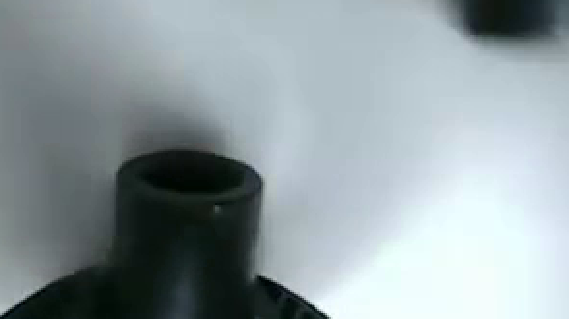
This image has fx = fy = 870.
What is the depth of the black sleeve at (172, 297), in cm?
12.9
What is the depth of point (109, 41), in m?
0.140
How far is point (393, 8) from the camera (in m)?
0.139
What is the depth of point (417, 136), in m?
0.148
